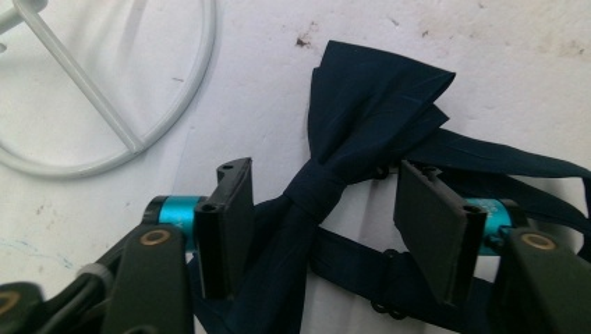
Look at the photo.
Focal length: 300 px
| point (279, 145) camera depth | 0.125 m. |
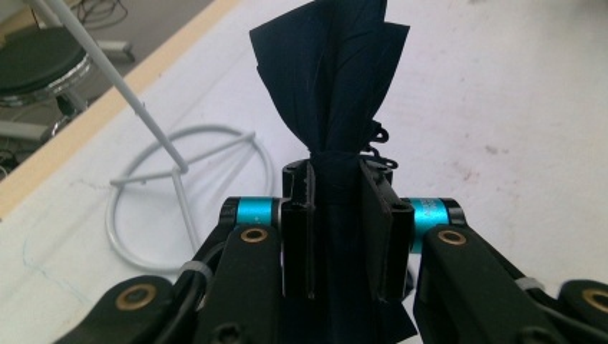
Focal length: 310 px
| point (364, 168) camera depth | 0.090 m. |
